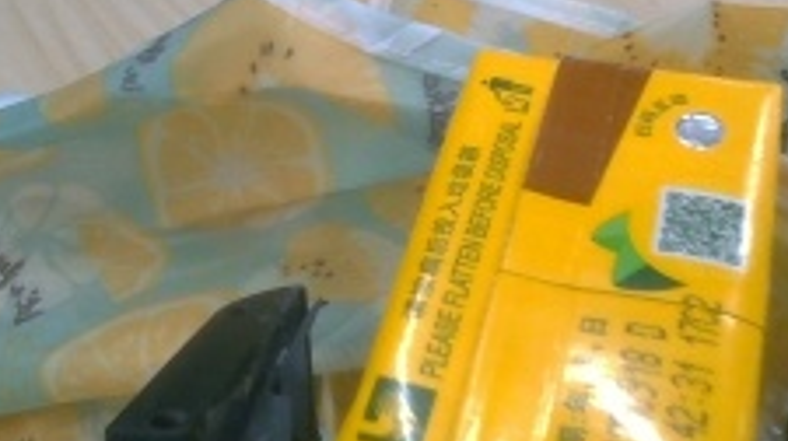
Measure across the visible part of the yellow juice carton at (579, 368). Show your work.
Physical size ≈ 3.9 cm
Endpoints: (376, 343), (755, 390)
Size in pixels = √((755 − 376)² + (390 − 343)²) = 382 px
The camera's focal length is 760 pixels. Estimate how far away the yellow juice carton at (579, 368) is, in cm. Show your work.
Depth = focal length × physical size ÷ size in pixels = 760 × 3.9 ÷ 382 = 7.8 cm
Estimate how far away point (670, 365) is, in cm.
7.7
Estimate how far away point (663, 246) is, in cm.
8.4
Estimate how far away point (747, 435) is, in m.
0.074
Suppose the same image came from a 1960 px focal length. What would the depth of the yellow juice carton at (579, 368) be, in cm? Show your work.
Depth = focal length × physical size ÷ size in pixels = 1960 × 3.9 ÷ 382 = 20.0 cm
